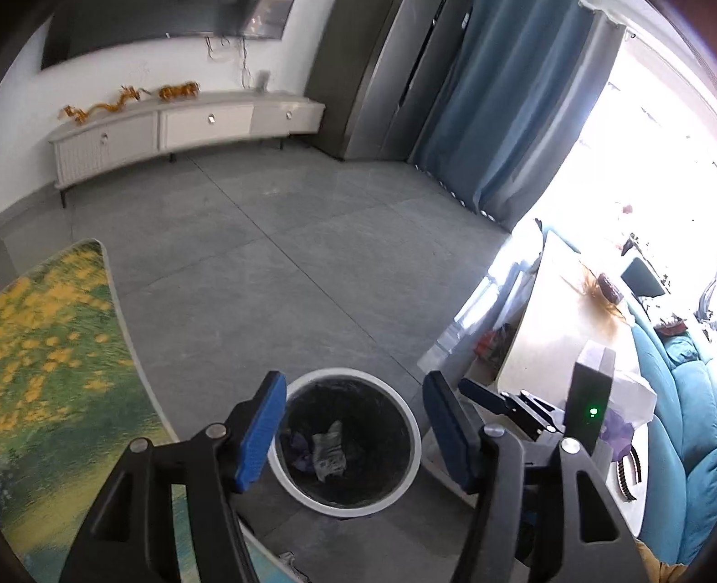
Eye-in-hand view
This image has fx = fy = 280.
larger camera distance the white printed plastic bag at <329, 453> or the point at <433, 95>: the point at <433, 95>
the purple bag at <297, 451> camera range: 0.481 m
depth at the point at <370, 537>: 0.453 m
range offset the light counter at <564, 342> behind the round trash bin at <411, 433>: 0.067 m
